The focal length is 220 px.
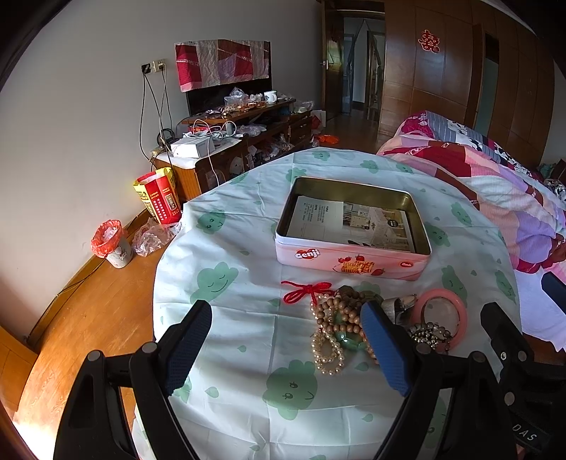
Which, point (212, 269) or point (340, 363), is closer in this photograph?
point (340, 363)

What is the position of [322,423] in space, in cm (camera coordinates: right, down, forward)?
(3.0, 14.4, 12.8)

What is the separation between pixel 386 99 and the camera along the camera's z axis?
7.522 feet

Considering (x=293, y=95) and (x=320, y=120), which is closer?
(x=293, y=95)

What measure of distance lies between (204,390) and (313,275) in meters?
0.18

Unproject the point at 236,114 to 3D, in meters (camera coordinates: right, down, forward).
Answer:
(-0.308, -0.810, 1.175)

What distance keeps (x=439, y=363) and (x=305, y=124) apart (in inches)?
84.79

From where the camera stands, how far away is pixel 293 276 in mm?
266

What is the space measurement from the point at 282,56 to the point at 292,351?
8.259ft

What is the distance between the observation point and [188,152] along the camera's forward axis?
100.0 centimetres

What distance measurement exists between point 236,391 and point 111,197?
1.43 m

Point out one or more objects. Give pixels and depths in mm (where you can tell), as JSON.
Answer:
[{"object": "red knotted cord", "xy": [304, 291]}, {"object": "open pink tin", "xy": [354, 257], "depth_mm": 247}]

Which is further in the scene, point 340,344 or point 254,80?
point 254,80

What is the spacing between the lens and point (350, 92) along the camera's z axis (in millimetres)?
3553

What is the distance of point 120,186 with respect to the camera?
105.6cm

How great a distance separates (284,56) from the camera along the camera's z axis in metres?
1.67

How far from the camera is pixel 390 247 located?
0.29m

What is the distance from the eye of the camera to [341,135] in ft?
8.26
